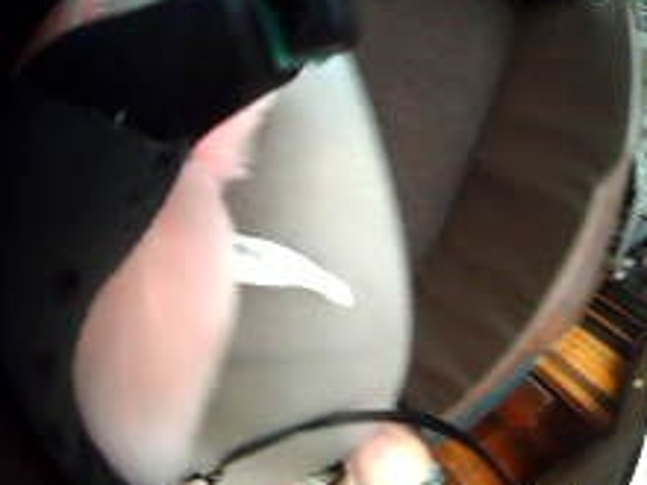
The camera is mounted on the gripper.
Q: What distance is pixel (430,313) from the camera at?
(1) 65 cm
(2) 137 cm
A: (1) 65 cm
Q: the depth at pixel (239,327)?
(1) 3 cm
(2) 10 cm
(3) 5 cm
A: (2) 10 cm
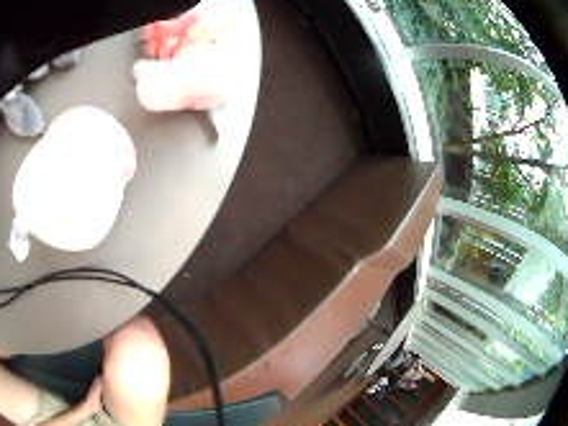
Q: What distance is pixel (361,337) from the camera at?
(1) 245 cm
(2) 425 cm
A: (1) 245 cm
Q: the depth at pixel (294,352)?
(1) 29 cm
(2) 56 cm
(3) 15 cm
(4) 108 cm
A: (2) 56 cm
